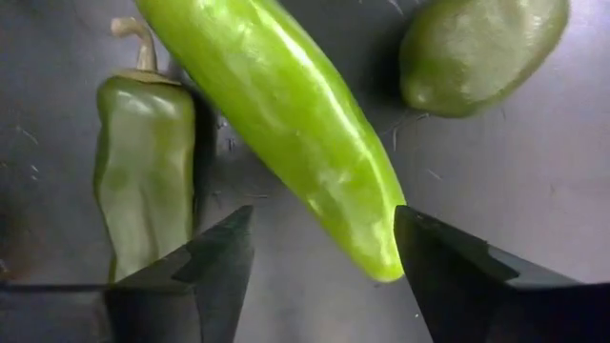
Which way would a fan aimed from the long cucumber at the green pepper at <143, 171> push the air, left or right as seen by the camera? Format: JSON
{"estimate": "left"}

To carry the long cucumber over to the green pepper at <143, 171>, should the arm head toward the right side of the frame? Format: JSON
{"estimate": "no"}

